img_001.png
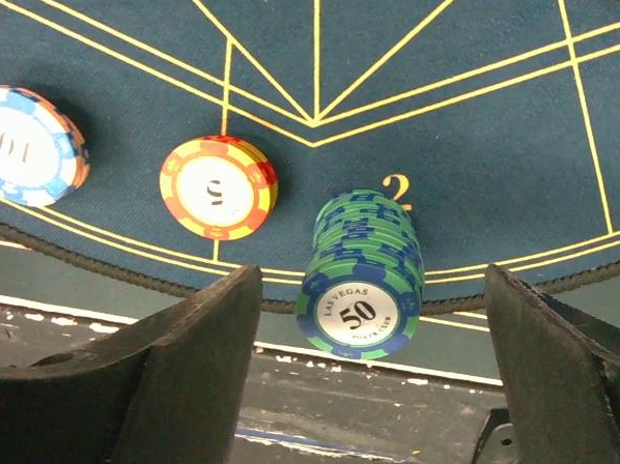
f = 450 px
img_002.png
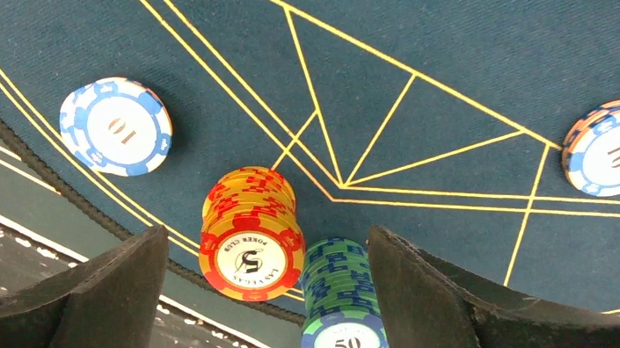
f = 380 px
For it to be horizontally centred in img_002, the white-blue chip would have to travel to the right.
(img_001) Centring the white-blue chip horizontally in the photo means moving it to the right.
